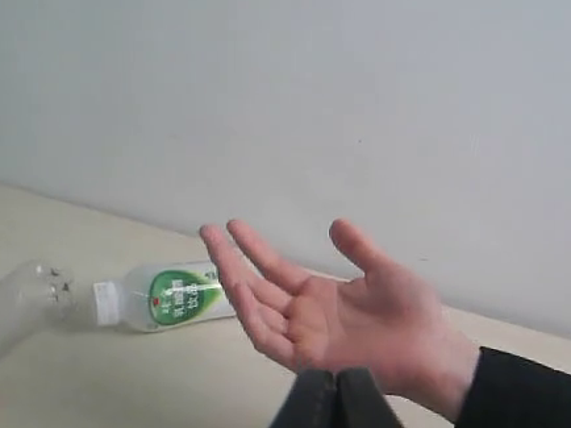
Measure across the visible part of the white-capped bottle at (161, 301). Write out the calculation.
Physical size ≈ 6.1 cm
Edges: (154, 264), (167, 327)
Size in pixels = √((167 − 154)² + (327 − 264)²) = 64 px
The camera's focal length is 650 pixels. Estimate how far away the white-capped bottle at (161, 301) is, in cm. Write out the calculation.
Distance = focal length × physical size / size in pixels = 650 × 6.1 / 64 = 62.0 cm
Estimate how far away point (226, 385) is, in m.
0.561
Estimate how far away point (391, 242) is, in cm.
73.9
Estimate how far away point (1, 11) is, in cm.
78.7
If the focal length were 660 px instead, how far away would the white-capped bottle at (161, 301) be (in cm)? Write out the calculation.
Distance = focal length × physical size / size in pixels = 660 × 6.1 / 64 = 62.9 cm
